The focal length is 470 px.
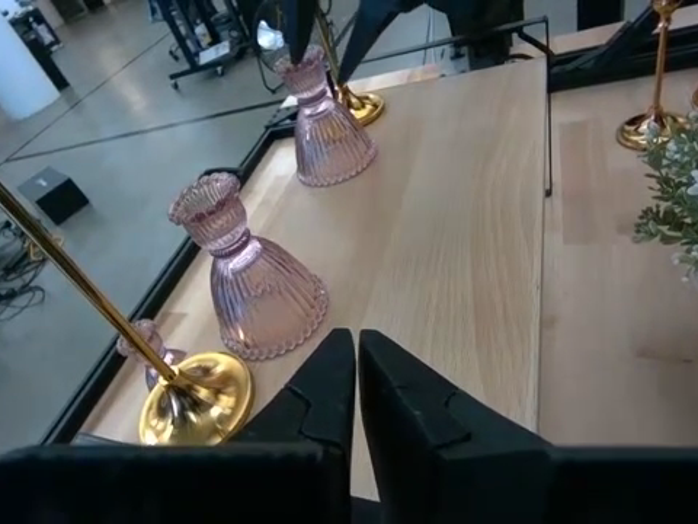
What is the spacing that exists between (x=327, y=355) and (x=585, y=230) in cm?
43.8

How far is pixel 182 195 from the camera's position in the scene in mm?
238

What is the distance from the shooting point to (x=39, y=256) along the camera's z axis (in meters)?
2.88

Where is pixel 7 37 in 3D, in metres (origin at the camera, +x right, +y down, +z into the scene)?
(-3.252, -2.146, 4.219)

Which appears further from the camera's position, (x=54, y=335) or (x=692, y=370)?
(x=54, y=335)

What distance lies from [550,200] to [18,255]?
347.3cm

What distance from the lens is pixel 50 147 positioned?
4207mm

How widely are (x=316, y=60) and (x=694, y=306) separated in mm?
338

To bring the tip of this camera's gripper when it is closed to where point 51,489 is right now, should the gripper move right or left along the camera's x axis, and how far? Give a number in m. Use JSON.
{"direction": "left", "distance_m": 0.024}

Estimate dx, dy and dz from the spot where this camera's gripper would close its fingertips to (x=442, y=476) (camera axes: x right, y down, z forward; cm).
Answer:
(1.0, 0.6, -5.2)

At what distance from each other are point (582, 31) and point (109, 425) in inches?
33.01

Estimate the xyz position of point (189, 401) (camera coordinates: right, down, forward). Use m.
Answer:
(-0.081, 0.071, 0.232)

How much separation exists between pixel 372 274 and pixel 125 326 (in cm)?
14.4

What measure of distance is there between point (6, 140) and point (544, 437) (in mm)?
5622

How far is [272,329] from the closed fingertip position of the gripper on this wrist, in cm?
15.4

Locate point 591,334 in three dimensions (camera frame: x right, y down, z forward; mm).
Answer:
(188, 56, 381)

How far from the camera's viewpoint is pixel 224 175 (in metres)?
0.24

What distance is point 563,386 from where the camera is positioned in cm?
35.7

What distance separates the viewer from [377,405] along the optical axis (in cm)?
8.7

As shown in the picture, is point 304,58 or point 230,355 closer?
point 230,355

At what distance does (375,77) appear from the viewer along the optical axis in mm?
873

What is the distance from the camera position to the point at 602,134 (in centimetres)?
56.0

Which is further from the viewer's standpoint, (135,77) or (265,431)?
(135,77)

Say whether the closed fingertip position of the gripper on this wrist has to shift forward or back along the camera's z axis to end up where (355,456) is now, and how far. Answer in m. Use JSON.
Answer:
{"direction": "forward", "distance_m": 0.097}

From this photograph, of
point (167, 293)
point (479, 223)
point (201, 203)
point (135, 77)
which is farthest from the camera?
point (135, 77)

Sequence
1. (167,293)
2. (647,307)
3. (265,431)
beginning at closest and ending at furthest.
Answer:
(265,431), (647,307), (167,293)

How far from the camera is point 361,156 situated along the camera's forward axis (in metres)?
0.38
